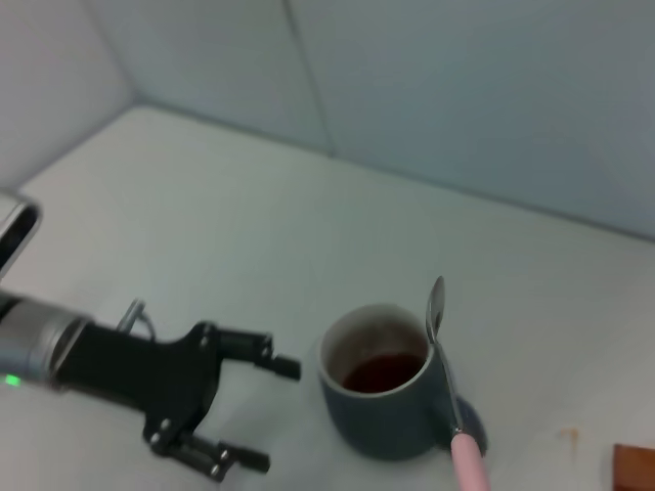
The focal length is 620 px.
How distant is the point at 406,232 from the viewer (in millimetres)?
606

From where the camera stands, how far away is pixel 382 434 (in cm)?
40.3

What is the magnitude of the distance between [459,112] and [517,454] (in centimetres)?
29.1

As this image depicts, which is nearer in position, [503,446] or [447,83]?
[503,446]

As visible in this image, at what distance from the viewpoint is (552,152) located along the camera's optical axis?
522 mm

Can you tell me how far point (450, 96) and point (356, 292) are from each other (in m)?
0.192

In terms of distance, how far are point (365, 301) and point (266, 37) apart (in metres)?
0.302

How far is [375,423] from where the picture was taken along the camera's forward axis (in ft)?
1.300

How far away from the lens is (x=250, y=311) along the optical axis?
580 mm

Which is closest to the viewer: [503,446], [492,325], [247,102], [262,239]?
[503,446]

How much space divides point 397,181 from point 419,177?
24 millimetres

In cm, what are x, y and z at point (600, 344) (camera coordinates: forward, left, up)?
(46.7, -19.9, -7.3)

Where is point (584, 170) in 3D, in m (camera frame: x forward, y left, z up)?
(0.516, -0.207, 0.063)

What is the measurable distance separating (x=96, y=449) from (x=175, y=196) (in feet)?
1.077

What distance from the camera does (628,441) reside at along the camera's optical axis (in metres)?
0.411

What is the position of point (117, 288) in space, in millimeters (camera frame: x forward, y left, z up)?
(649, 226, -44)

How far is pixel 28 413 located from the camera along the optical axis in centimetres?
55.5

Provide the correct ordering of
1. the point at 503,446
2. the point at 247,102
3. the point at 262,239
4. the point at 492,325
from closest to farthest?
the point at 503,446, the point at 492,325, the point at 262,239, the point at 247,102

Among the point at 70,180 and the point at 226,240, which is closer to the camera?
the point at 226,240

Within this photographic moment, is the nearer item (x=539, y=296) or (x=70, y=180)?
(x=539, y=296)

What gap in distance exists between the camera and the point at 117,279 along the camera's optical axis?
2.167 feet

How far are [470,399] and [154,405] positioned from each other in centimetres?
22.5

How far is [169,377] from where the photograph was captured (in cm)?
40.0
